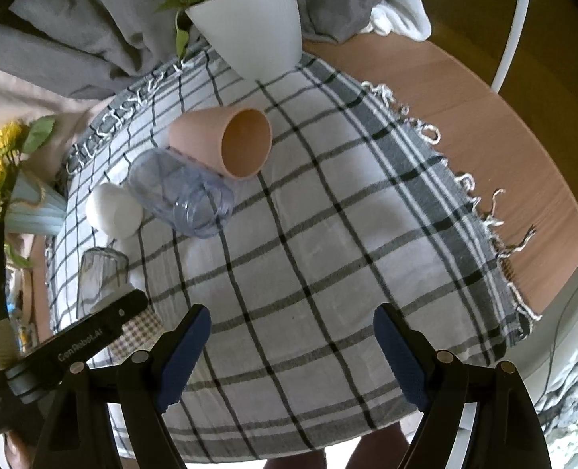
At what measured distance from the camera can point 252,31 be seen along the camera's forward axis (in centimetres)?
21.6

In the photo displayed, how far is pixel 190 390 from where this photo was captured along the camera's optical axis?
0.202 metres

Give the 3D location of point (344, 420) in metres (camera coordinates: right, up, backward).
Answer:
(0.047, -0.157, -0.160)

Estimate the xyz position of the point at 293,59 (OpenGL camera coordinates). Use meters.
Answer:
(0.006, 0.252, -0.287)

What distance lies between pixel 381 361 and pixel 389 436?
0.081m

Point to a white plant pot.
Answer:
[253, 19]

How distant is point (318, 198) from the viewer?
0.741ft

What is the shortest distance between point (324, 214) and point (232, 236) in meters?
0.093

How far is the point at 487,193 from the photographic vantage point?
18.4 cm

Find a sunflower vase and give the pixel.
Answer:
(28,202)

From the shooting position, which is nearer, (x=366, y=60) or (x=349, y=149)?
(x=349, y=149)

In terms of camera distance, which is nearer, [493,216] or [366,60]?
[493,216]

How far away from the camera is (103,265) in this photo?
28.6cm

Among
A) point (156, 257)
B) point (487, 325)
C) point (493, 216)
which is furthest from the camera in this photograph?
point (156, 257)

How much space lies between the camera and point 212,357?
0.682ft

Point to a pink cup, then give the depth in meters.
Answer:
[228, 142], 0.252 meters

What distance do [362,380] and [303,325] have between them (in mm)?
70

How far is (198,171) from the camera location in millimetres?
212

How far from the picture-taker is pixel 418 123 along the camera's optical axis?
0.220 metres

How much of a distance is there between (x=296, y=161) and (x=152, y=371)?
8.81 inches
